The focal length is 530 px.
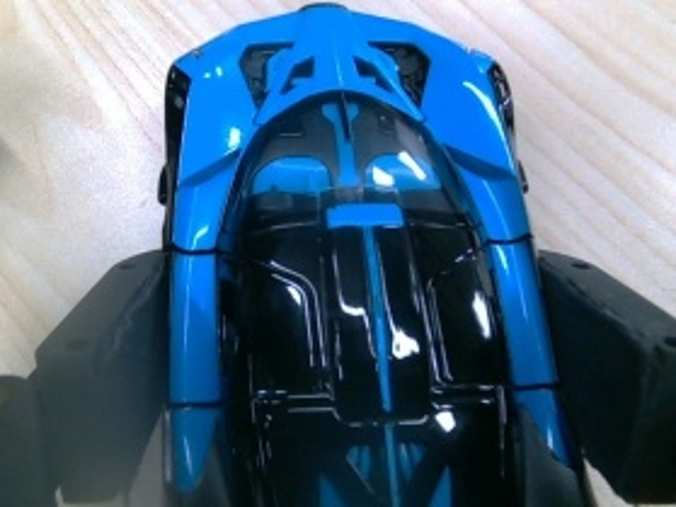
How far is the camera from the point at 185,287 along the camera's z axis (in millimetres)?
75

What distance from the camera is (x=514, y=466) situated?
0.220 feet

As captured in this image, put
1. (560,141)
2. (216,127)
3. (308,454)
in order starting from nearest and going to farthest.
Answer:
(308,454), (216,127), (560,141)

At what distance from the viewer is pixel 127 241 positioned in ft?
0.367

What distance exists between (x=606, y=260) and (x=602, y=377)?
56 mm

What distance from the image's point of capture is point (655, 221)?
0.124 meters

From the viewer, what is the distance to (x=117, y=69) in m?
0.127

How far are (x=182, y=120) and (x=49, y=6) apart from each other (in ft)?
0.264

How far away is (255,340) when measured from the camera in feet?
0.226

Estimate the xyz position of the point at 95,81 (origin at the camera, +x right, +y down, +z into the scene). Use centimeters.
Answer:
(-6.0, -4.2, 12.5)

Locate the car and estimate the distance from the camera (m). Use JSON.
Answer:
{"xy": [357, 192], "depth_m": 0.077}

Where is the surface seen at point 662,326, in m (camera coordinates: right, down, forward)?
(0.040, 0.009, 0.068)

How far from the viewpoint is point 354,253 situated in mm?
71

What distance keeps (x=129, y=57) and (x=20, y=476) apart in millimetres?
110

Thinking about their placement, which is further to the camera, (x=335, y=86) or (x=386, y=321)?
(x=335, y=86)

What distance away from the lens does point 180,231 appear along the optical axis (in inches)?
3.08

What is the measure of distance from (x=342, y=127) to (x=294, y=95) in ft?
0.034

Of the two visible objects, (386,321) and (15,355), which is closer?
(386,321)
